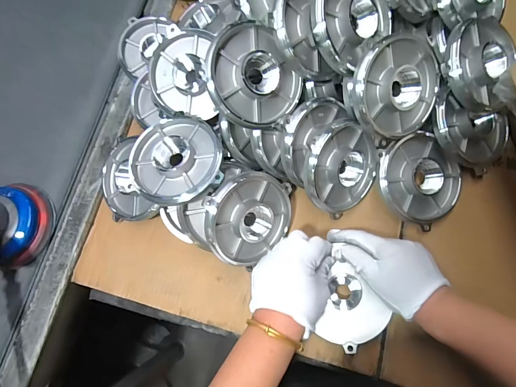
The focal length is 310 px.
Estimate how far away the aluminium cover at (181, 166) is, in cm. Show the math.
Opposite edges: (128, 161), (222, 161)
True span ≈ 11.1 cm
Apparent span = 222 − 128 = 94 px
Depth = focal length × true span ÷ apparent span = 310 × 11.1 ÷ 94 = 36.6 cm
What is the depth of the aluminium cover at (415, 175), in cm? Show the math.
Opposite edges: (388, 145), (449, 211)
True span ≈ 11.2 cm
Apparent span = √((449 − 388)² + (211 − 145)²) = 90 px
Depth = focal length × true span ÷ apparent span = 310 × 11.2 ÷ 90 = 38.6 cm
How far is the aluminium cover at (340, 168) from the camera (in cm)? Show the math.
Opposite edges: (335, 120), (335, 218)
True span ≈ 11.8 cm
Apparent span = 218 − 120 = 98 px
Depth = focal length × true span ÷ apparent span = 310 × 11.8 ÷ 98 = 37.3 cm
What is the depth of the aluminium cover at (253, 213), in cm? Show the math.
Opposite edges: (248, 171), (248, 267)
True span ≈ 11.4 cm
Apparent span = 267 − 171 = 96 px
Depth = focal length × true span ÷ apparent span = 310 × 11.4 ÷ 96 = 36.8 cm
